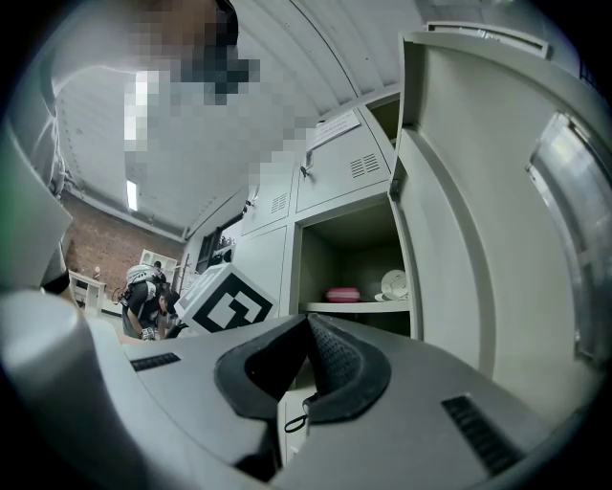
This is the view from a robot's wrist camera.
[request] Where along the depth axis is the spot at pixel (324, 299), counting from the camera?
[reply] 48.9 centimeters
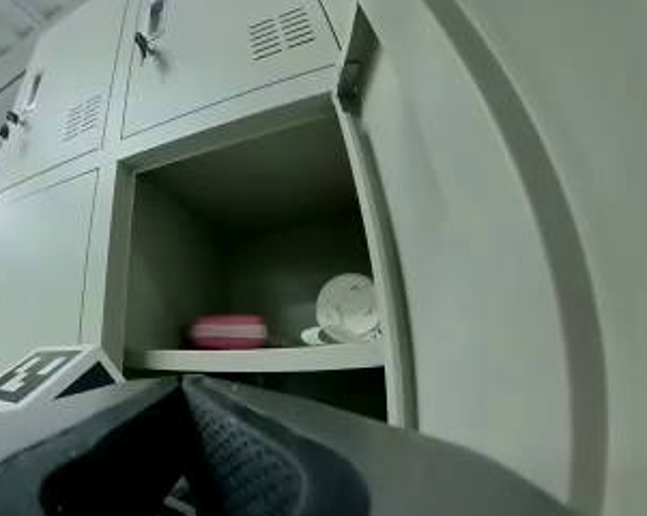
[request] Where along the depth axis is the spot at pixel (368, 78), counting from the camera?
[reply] 24.2 centimeters
